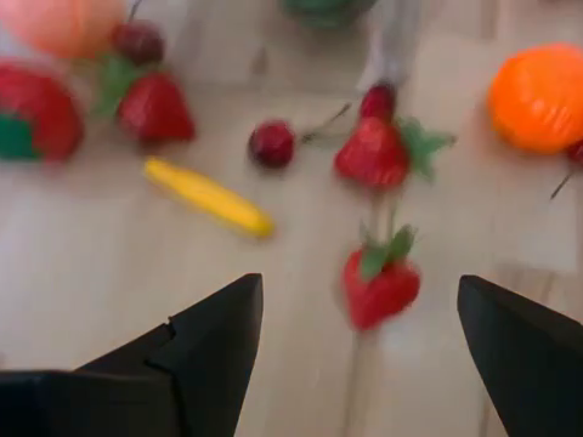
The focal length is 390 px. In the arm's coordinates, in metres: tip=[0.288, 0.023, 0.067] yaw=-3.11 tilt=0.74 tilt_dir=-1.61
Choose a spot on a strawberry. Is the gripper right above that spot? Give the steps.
Strawberry: pixel (379, 282)
Where the gripper would land: (340, 324)
Error right in the picture ≈ 0.013 m
Error up in the picture ≈ 0.014 m
Picture right, in the arm's axes = (cos(yaw), sin(yaw)) = (cos(-3.11), sin(-3.11)) = (-1.000, -0.032)
Picture up, in the arm's axes = (-sin(yaw), cos(yaw)) = (0.032, -1.000)
Move = error right · picture right + error up · picture up = 0.013 · (-1.000, -0.032) + 0.014 · (0.032, -1.000) = (-0.013, -0.014) m
Target = tip + move = (0.288, 0.023) + (-0.013, -0.014) = (0.275, 0.009) m
Length of the move = √((-0.013)² + (-0.014)²) = 0.019 m
Lined up (within 0.02 m)? 0.019 < 0.02, so yes
